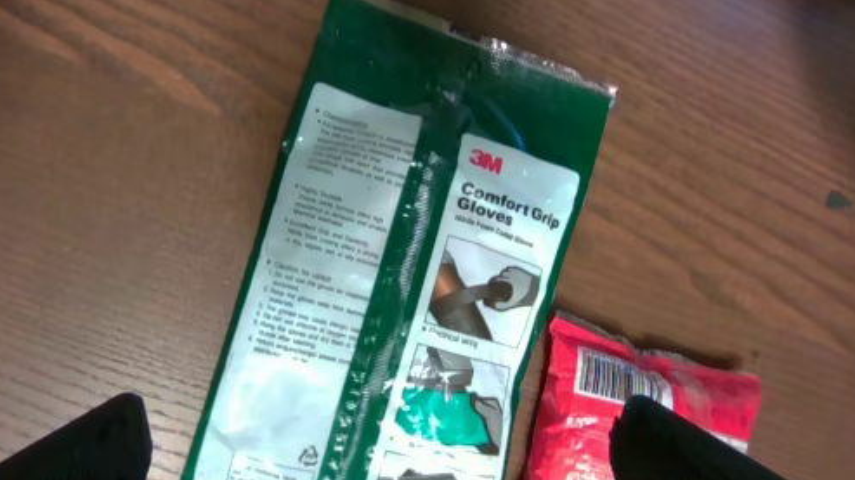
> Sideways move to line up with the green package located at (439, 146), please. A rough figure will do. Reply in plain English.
Close to 1 in to the right.
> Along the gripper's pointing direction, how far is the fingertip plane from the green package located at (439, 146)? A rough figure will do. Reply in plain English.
7 in.
